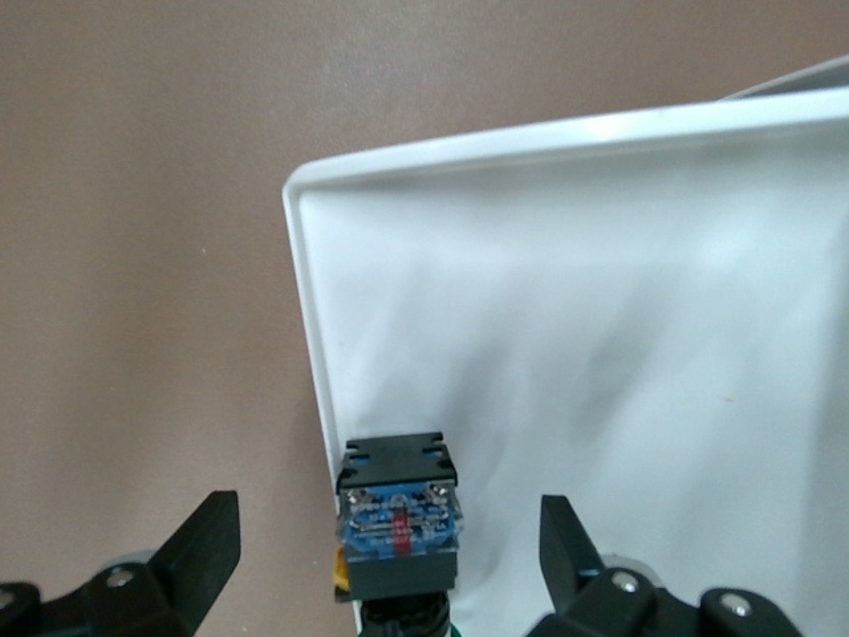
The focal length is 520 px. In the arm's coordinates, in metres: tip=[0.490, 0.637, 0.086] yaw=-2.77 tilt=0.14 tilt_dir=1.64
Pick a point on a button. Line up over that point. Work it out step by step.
Button: at (397, 512)
Spot straight below the gripper: (394, 507)
Error right in the picture ~ 0.002 m
Error up in the picture ~ 0.006 m
Picture right, in the arm's axes = (cos(yaw), sin(yaw)) = (cos(-2.77), sin(-2.77)) = (-0.932, -0.363)
Picture up, in the arm's axes = (-sin(yaw), cos(yaw)) = (0.363, -0.932)
Move = error right * picture right + error up * picture up = 0.002 * (-0.932, -0.363) + 0.006 * (0.363, -0.932) = (0.000, -0.006) m
Goal = tip + move = (0.490, 0.637) + (0.000, -0.006) = (0.490, 0.631) m
Distance to move = sqrt(0.000**2 + (-0.006)**2) = 0.006 m
Lined up already (within 0.02 m)? 0.006 < 0.02, so yes
